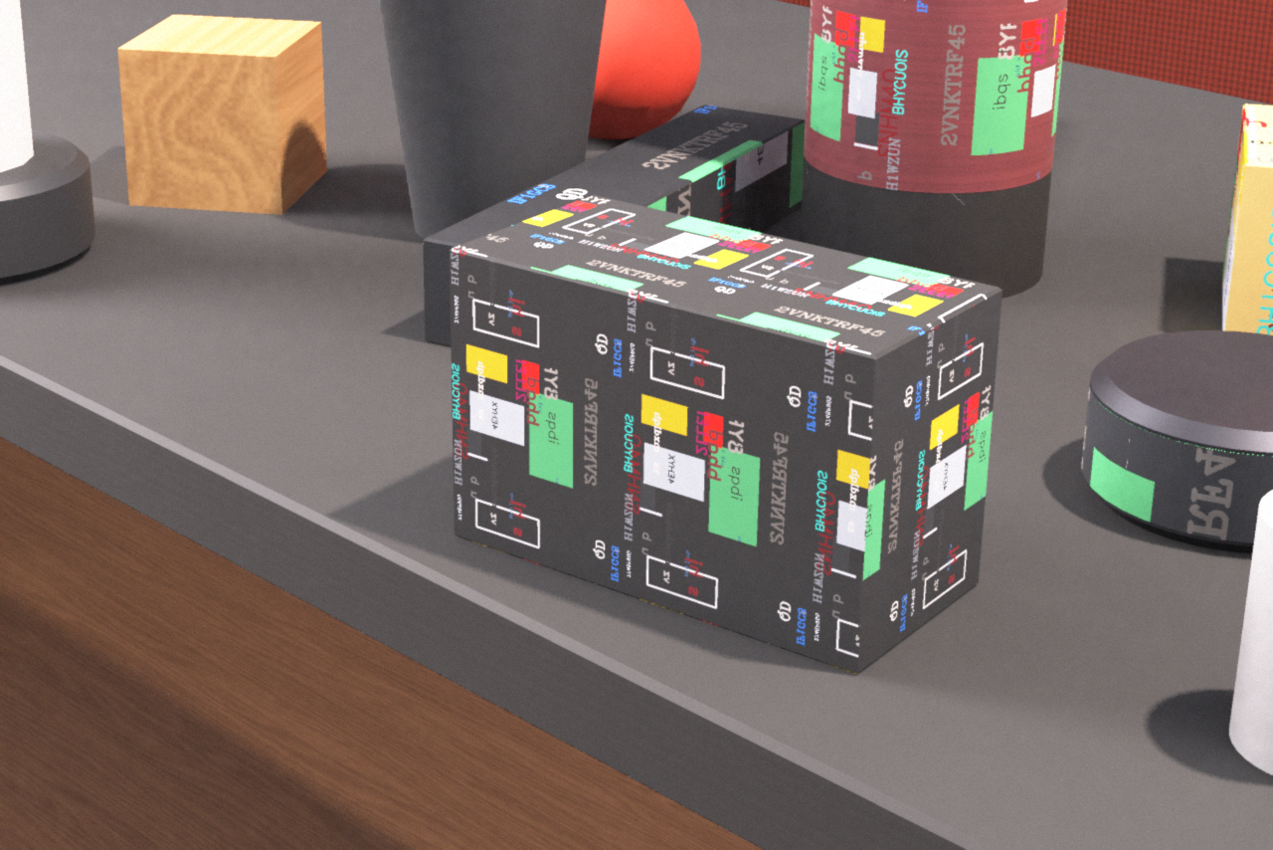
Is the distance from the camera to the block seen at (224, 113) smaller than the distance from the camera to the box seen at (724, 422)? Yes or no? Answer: no
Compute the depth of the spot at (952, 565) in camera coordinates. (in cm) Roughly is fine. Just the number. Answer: 56
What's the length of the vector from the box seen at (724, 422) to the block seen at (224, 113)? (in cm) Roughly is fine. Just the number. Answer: 38
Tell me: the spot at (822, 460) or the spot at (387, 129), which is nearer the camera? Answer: spot at (822, 460)
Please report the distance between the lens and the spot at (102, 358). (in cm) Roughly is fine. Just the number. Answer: 71
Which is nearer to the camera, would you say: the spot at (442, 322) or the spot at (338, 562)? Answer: spot at (338, 562)
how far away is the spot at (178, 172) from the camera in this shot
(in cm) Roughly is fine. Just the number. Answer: 86
